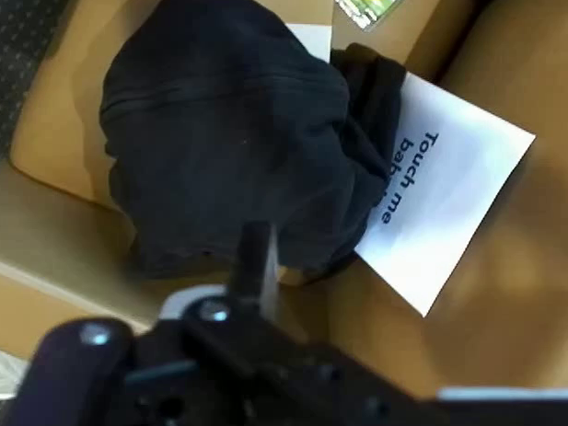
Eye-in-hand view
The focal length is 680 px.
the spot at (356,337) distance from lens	33.4 inches.
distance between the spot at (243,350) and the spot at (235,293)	0.9 inches.
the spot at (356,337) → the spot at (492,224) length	9.6 inches.
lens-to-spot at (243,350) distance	4.2 inches.
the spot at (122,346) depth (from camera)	4.4 inches.
